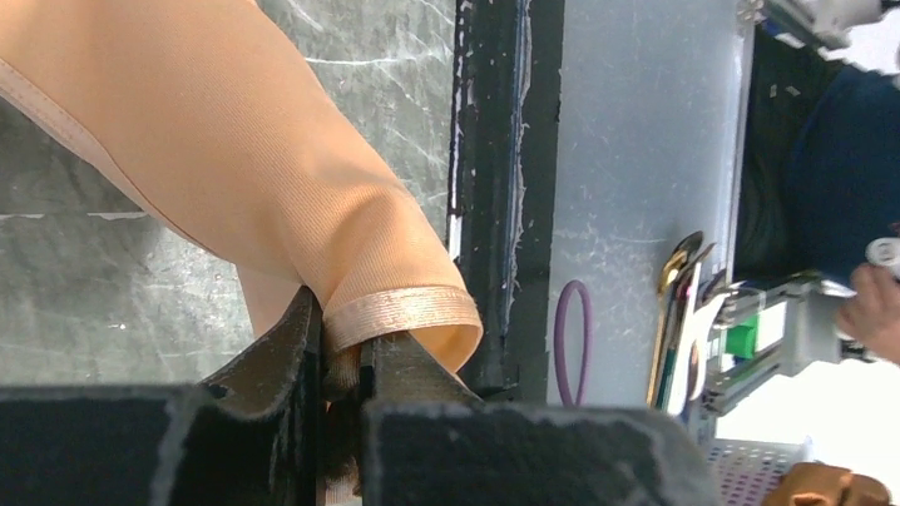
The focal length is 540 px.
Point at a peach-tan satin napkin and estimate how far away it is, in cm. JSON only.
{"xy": [100, 16], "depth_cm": 16.1}
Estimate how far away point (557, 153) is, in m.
0.43
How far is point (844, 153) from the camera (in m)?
0.83
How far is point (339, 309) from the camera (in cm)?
11.0
